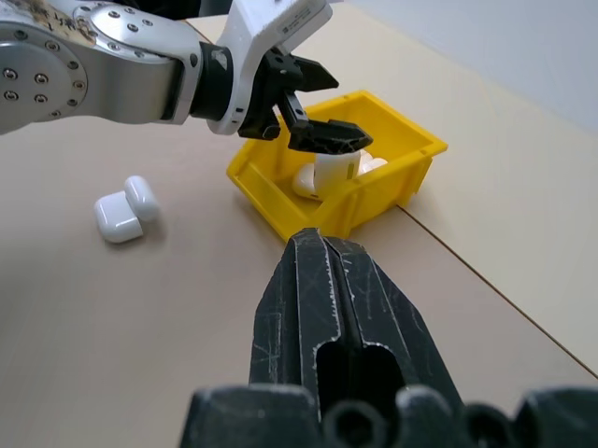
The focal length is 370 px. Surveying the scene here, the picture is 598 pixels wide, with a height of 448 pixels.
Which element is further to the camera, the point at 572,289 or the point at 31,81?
the point at 572,289

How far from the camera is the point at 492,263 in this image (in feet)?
1.157

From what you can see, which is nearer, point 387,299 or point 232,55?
point 387,299

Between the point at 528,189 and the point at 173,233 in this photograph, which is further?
the point at 528,189

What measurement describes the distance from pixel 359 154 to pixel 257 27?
13.0 centimetres

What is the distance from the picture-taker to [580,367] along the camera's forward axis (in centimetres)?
28.8

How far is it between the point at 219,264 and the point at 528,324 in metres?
0.267

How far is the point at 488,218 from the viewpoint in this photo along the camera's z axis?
15.56 inches

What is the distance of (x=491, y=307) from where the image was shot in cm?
31.9

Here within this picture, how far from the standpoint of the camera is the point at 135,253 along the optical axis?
0.314 m

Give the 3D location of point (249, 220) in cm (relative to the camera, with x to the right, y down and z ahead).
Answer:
(-4.3, -0.3, 35.5)

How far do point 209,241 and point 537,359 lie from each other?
286mm

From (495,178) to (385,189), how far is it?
0.642 feet

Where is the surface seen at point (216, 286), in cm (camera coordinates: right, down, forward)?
(-6.4, 5.1, 30.2)

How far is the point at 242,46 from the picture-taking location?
230 mm

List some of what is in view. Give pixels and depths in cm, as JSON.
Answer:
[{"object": "open white case", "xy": [123, 210], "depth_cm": 32.0}]

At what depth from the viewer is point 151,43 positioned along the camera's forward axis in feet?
0.690

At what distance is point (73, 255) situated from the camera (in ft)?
1.003
